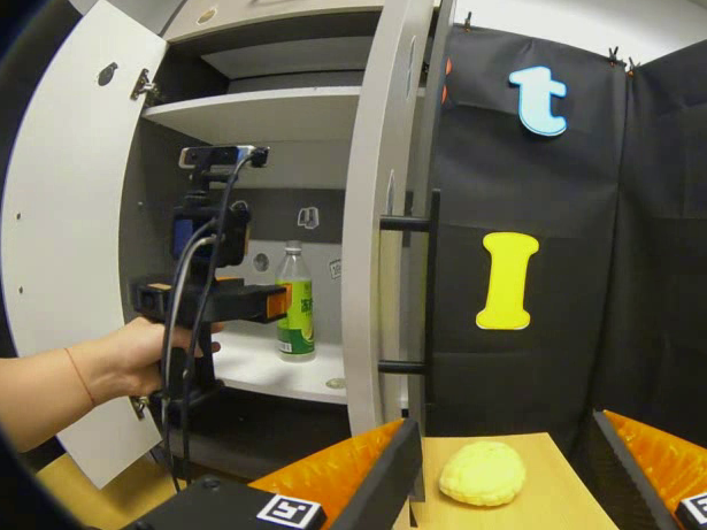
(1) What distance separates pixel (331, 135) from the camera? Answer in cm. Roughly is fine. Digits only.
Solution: 67
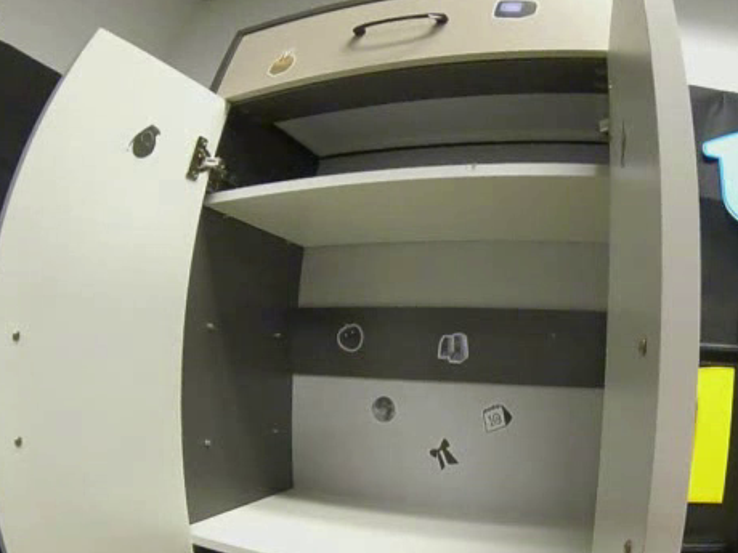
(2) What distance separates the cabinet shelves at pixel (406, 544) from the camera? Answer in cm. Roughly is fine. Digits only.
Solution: 52
